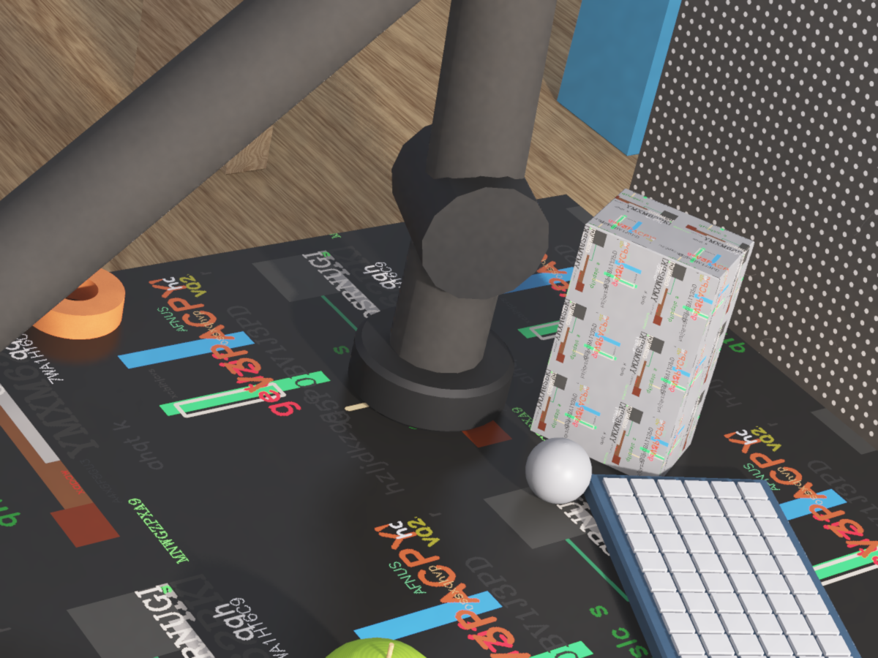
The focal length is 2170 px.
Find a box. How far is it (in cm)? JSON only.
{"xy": [640, 333], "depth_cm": 139.8}
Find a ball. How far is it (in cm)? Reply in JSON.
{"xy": [558, 470], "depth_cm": 137.7}
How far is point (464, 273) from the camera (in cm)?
138.5
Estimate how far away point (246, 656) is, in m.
1.222
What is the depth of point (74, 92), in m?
3.120
